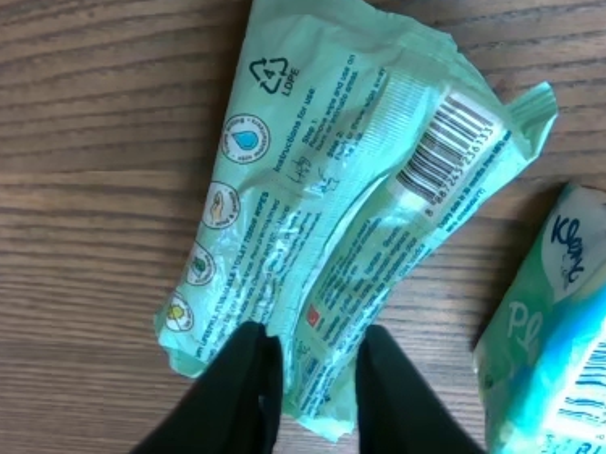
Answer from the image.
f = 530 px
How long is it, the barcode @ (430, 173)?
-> 1.0 inches
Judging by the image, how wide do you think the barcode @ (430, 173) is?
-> 0.5 inches
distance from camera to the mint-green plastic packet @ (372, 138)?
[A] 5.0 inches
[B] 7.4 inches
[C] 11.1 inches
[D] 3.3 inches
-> A
